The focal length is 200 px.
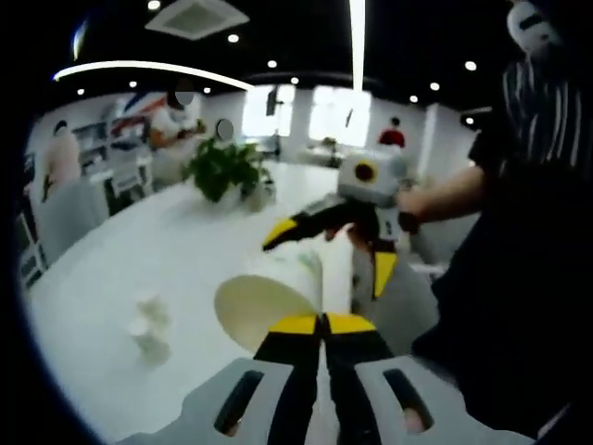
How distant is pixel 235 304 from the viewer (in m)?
0.104

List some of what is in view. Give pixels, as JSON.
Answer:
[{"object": "white counter", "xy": [120, 259]}]

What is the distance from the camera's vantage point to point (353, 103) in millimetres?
4445

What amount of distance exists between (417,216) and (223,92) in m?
6.824

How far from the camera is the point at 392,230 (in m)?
0.218

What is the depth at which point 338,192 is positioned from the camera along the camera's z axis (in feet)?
0.880

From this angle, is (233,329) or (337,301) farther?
(337,301)

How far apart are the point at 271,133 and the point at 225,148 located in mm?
5021

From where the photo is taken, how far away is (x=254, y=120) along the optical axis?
16.213ft

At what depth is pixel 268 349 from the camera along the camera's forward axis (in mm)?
71

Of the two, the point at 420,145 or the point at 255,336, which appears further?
the point at 420,145

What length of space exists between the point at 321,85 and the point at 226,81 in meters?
2.575

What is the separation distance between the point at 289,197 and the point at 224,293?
38.72 inches

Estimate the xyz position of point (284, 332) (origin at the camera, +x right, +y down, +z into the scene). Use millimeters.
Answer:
(-16, 50, 85)

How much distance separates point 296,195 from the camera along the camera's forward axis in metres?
1.095

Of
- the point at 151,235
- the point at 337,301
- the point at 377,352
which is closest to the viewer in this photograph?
the point at 377,352

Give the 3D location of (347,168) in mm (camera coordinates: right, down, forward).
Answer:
(38, -76, 241)

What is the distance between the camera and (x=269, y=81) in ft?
14.249
